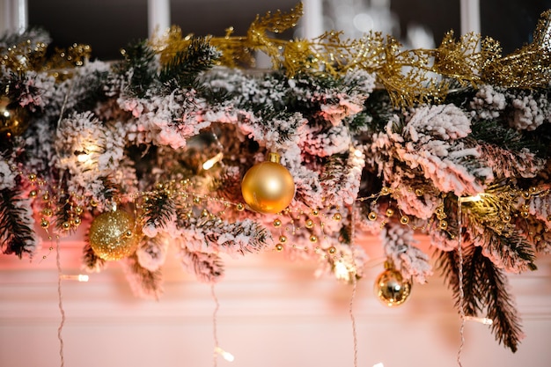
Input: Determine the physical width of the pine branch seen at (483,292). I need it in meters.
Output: 0.07 m.
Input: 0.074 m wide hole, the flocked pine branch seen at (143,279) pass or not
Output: Yes.
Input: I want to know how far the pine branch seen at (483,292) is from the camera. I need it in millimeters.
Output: 744 mm.
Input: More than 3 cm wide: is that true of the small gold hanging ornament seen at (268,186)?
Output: Yes.
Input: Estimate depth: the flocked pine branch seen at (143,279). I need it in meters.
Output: 0.78 m.
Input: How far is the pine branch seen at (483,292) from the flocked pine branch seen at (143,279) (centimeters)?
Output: 41 cm.
